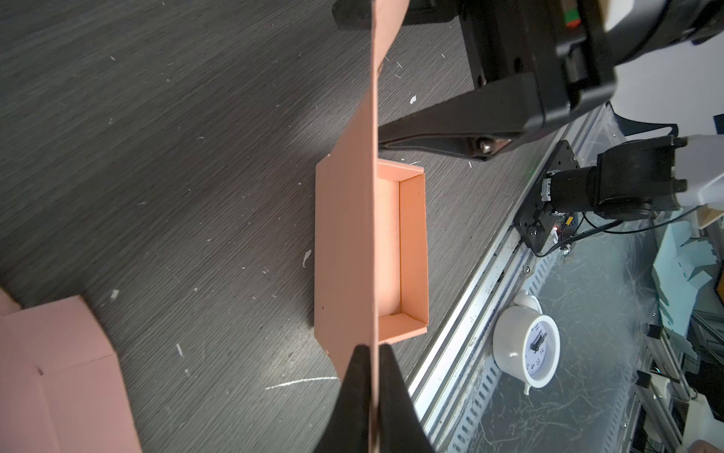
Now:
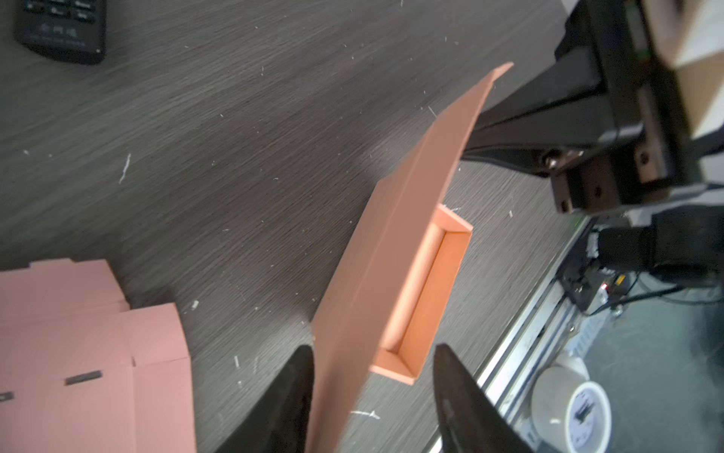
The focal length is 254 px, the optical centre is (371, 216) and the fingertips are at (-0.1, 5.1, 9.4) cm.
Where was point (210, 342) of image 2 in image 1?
[142, 333]
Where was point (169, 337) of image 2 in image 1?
[84, 336]
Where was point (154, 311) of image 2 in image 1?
[55, 308]
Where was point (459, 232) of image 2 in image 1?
[412, 177]
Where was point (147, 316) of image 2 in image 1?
[47, 316]
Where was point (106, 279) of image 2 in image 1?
out of view
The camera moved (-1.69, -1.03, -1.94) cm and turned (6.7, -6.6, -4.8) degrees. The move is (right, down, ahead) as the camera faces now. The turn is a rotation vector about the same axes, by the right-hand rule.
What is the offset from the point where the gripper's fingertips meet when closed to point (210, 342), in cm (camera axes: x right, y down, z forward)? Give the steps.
Same point in image 1: (142, 333)
Lens distortion: small
Corrected for the turn = (142, 333) rotated by (-6.7, 6.6, 4.8) degrees = (170, 340)
Disparity in x = 170 - 210 = -40 px
Pixels from centre = 170 - 371 = -201 px
Depth = (focal length * move right - pixels from centre * move ahead) / disparity = (254 * (-1.69) - (-201) * (-1.94)) / (-40) = (-429.26 - 389.94) / (-40) = -819.2 / (-40) = 20.5 cm
Right of the camera ≈ -13.1 cm
Down from the camera ≈ 9.6 cm
From the fingertips = (right, down, depth) - fingertips = (-13.1, 9.6, 20.5) - (-0.1, 5.1, 9.4) = (-13.0, 4.5, 11.1) cm
Between the fingers? no
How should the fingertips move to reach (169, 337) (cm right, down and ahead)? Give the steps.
Same point in image 1: (84, 336)
Lens distortion: small
Corrected for the turn = (84, 336) rotated by (-6.7, 6.6, 4.8) degrees = (121, 335)
Disparity in x = 121 - 169 = -48 px
Pixels from centre = 121 - 371 = -250 px
Depth = (focal length * move right - pixels from centre * move ahead) / disparity = (254 * (-1.69) - (-250) * (-1.94)) / (-48) = (-429.26 - 485) / (-48) = -914.26 / (-48) = 19.0 cm
Right of the camera ≈ -15.2 cm
Down from the camera ≈ 8.6 cm
From the fingertips = (right, down, depth) - fingertips = (-15.2, 8.6, 19.0) - (-0.1, 5.1, 9.4) = (-15.1, 3.5, 9.6) cm
Between the fingers? no
